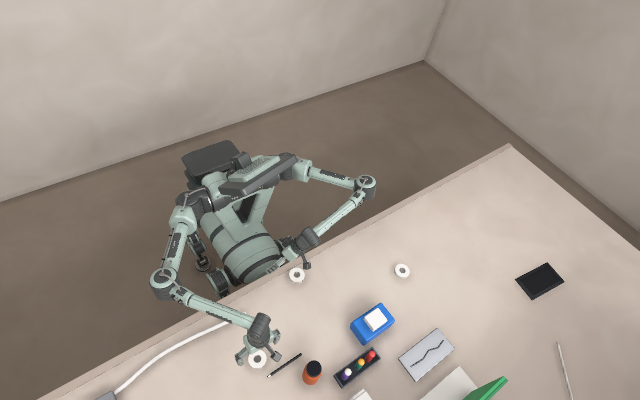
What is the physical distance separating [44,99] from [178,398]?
5.968 ft

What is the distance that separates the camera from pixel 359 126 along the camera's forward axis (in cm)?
335.6

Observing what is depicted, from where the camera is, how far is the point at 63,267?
226.5 cm

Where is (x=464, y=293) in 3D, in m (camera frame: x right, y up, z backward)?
(0.619, -0.401, -1.689)

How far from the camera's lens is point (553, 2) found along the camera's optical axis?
2929 millimetres

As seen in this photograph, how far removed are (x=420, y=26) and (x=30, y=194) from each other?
3.415 m

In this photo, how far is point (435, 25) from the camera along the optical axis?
3.813 meters

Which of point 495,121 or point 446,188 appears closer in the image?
point 446,188

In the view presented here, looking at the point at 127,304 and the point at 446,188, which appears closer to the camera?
the point at 446,188

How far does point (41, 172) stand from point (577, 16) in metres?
3.801

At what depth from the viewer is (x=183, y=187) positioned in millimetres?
2719

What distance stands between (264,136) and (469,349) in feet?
7.143

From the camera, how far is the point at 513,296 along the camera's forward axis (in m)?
1.715

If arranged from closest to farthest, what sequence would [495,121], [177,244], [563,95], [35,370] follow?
[177,244]
[35,370]
[563,95]
[495,121]

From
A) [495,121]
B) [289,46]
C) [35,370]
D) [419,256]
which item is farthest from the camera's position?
[495,121]

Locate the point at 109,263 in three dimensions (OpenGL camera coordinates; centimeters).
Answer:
(-123.8, -37.3, -231.8)

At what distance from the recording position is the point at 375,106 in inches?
139.73

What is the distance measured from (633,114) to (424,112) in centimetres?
151.4

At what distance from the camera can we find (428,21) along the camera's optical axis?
3.702 metres

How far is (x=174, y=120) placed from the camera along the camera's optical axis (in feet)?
9.165

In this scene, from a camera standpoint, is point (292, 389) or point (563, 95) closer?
point (292, 389)

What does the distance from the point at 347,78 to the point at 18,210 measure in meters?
2.688

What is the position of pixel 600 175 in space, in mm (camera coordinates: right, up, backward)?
(2234, 195, -3138)
